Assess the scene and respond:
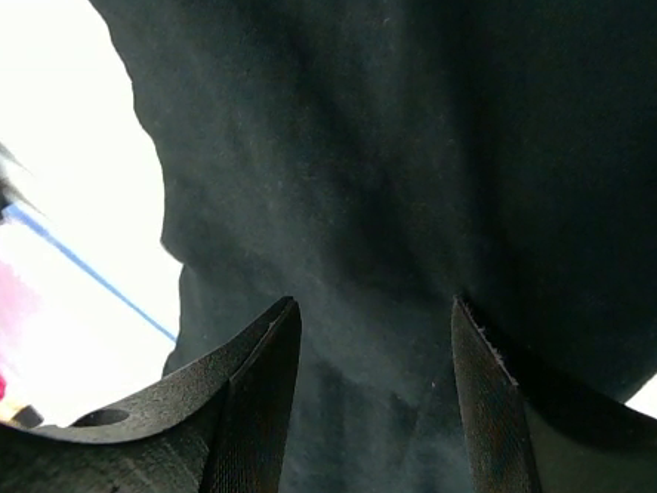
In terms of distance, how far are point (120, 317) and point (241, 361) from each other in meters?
0.242

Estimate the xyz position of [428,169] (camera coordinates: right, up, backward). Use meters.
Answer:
(0.022, 0.017, -0.126)

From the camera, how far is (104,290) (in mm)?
311

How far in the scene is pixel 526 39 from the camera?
98 mm

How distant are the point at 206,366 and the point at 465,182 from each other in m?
0.063

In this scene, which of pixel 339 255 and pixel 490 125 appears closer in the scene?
pixel 490 125

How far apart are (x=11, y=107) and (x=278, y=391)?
20.3cm

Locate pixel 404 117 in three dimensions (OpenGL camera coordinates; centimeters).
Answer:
(1.6, 2.7, -12.2)

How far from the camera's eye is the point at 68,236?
0.305m

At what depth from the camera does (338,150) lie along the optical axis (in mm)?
138

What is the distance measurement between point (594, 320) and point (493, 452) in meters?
0.043

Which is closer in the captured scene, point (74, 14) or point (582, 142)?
point (582, 142)

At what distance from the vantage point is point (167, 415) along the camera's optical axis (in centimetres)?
7.6

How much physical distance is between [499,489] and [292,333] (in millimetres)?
60

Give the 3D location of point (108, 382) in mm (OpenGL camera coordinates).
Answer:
(-153, -95, -423)

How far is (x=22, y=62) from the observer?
22.3cm

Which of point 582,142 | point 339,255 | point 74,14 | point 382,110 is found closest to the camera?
point 582,142

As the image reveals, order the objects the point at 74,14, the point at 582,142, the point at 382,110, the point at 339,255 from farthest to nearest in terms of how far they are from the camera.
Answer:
the point at 74,14 > the point at 339,255 > the point at 382,110 > the point at 582,142

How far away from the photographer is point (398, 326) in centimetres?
15.6

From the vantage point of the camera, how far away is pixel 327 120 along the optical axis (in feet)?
0.445

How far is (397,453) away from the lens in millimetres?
187

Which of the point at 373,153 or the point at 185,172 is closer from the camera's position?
the point at 373,153
